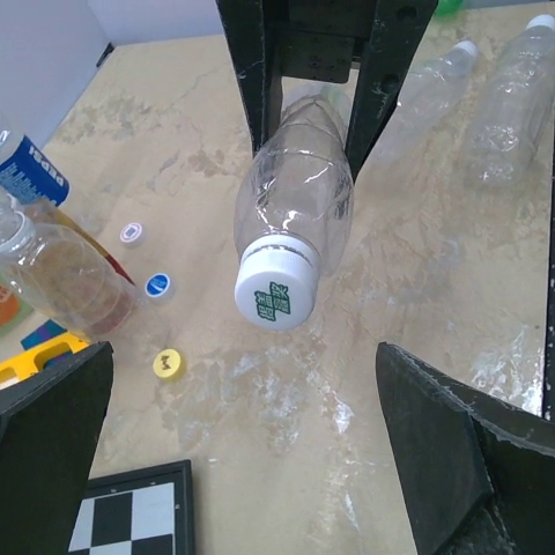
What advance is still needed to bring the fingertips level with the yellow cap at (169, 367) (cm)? about 14.2 centimetres
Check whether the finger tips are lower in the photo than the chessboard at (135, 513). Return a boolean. false
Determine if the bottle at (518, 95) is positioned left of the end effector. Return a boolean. false
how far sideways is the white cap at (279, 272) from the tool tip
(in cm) right by 1.2 centimetres
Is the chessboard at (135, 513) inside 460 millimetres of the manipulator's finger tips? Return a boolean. true
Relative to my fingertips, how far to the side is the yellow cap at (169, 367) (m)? left by 0.083 metres
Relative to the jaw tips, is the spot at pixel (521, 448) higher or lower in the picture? lower
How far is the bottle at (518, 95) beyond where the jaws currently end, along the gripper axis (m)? about 0.325 metres
